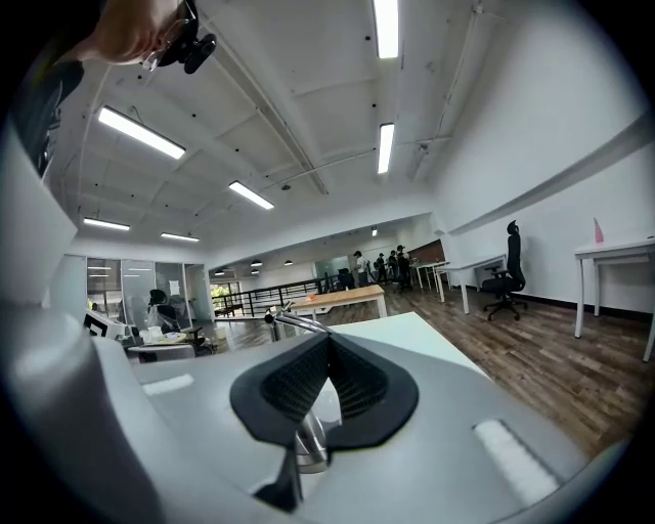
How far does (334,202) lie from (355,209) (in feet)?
2.077

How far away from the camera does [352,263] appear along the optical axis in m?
4.811

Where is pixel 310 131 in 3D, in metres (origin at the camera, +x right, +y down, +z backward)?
(-0.357, -2.103, -2.145)

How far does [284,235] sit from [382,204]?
2869 millimetres

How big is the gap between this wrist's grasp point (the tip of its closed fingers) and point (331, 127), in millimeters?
3000

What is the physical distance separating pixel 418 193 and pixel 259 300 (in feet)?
18.754

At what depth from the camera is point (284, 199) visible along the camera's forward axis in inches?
164.96

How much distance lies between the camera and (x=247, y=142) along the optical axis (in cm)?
216.2

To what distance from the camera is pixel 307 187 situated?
12.683 feet

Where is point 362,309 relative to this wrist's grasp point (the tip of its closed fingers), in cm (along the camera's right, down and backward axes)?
(77.0, 124.4, -354.3)

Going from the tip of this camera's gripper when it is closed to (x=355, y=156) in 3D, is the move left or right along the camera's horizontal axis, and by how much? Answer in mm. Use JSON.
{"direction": "right", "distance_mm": 416}

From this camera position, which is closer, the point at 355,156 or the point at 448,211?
the point at 355,156

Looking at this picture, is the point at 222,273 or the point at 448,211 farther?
the point at 222,273

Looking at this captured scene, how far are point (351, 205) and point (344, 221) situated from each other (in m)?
0.488

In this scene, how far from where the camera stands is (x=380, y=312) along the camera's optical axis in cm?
159.5

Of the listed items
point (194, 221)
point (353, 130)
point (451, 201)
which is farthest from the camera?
point (194, 221)

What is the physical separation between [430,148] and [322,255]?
399.8 centimetres

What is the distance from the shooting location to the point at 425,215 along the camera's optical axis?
12.151ft

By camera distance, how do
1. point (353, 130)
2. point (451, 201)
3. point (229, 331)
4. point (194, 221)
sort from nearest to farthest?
point (353, 130) < point (451, 201) < point (229, 331) < point (194, 221)

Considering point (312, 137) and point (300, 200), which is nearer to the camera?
point (312, 137)

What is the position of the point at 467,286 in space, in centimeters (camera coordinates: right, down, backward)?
(314.2, 67.4, -287.0)

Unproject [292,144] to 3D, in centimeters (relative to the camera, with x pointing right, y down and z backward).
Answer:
(-69.7, -197.1, -230.7)

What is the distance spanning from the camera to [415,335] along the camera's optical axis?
1.706ft

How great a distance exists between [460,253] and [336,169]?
3.469 m

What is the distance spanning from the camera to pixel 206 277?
449.8cm

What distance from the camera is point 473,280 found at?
100.52 inches

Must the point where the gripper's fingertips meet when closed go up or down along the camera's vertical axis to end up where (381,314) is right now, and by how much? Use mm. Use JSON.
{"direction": "down", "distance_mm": 578}
